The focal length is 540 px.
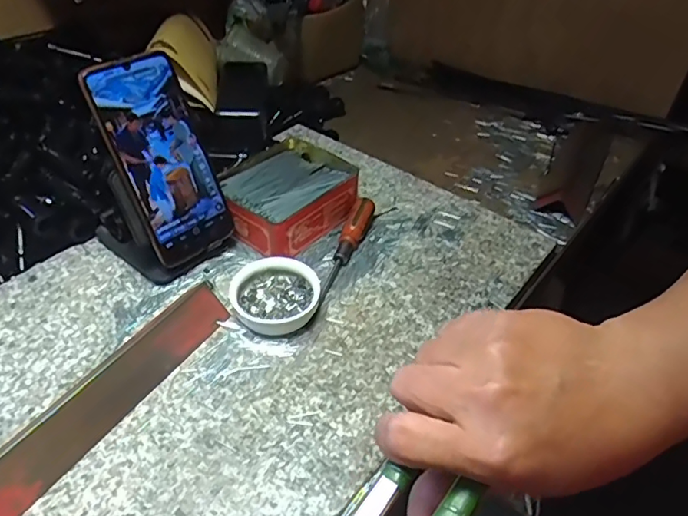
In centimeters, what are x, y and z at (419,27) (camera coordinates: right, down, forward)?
(13.4, -41.0, 95.7)

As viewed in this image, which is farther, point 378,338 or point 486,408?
point 378,338

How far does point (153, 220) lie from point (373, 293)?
19.8 cm

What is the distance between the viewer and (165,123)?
453mm

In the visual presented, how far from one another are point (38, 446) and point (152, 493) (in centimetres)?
7.9

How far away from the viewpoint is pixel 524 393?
0.215m

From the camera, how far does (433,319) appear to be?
0.460m

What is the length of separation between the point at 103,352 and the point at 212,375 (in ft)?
0.302

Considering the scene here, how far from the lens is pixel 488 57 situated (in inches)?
34.87

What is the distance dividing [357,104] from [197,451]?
60.1 centimetres

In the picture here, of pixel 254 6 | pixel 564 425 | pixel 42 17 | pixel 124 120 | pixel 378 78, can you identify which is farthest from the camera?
pixel 378 78

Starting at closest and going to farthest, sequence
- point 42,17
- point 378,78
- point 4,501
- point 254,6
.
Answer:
point 4,501
point 42,17
point 254,6
point 378,78

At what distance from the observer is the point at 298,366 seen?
419 millimetres

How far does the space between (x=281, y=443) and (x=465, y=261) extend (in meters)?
0.248

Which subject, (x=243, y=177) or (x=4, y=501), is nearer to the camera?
(x=4, y=501)

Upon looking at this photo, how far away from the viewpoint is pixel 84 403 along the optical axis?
0.367 metres

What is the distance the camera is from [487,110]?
0.822m

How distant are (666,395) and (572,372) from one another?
43 millimetres

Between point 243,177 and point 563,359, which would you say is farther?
point 243,177

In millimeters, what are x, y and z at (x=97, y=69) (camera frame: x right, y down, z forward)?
(-187, -143, 410)

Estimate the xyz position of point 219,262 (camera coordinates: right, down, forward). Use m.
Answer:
(-0.116, 0.004, 0.506)

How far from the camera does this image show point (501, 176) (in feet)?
2.195

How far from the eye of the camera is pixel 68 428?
35.7cm
